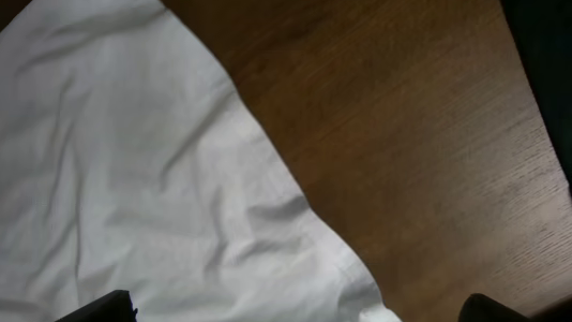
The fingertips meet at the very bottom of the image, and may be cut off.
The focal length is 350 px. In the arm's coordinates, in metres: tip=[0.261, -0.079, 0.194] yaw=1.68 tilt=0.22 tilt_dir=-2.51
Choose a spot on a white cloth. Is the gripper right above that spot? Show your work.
White cloth: pixel (130, 193)
Where the gripper would land: (324, 166)
Error right in the image: about -0.175 m
Error up in the image: about -0.030 m
Image right, in the arm's axes = (cos(yaw), sin(yaw)) = (cos(1.68), sin(1.68)) = (-0.109, 0.994)
Image up, in the arm's axes = (-sin(yaw), cos(yaw)) = (-0.994, -0.109)
Move = error right * image right + error up * image up = -0.175 * (-0.109, 0.994) + (-0.030) * (-0.994, -0.109) = (0.049, -0.171) m
Goal = tip + move = (0.261, -0.079) + (0.049, -0.171) = (0.310, -0.250) m
Length of the move = sqrt(0.049^2 + (-0.171)^2) = 0.178 m
Lined up (within 0.02 m)? 0.178 >= 0.02, so no
